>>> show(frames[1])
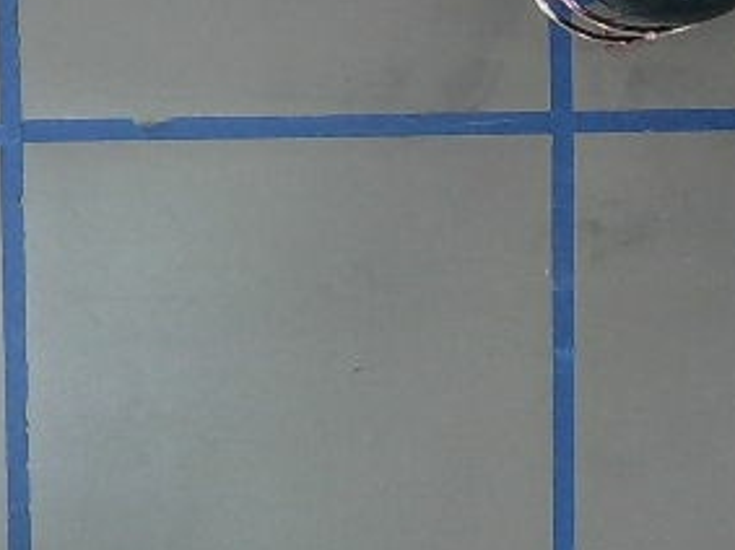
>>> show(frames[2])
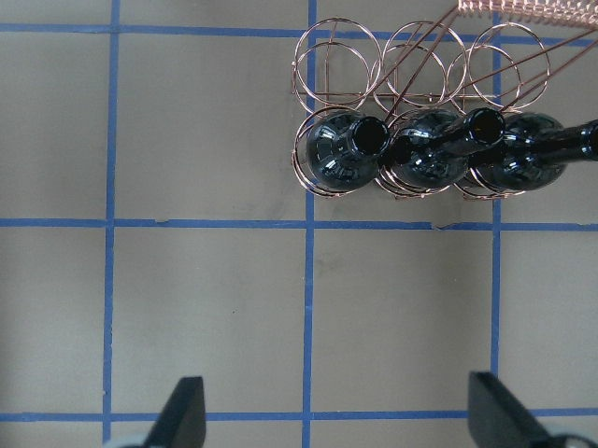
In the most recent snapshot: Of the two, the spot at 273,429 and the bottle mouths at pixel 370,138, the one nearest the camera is the bottle mouths at pixel 370,138.
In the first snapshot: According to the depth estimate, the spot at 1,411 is 22.0 inches from the camera.
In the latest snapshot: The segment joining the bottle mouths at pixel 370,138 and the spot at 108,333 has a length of 16.4 inches.
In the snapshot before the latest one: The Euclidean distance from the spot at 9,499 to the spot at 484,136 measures 10.5 inches.
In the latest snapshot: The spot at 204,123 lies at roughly 21.1 inches from the camera.
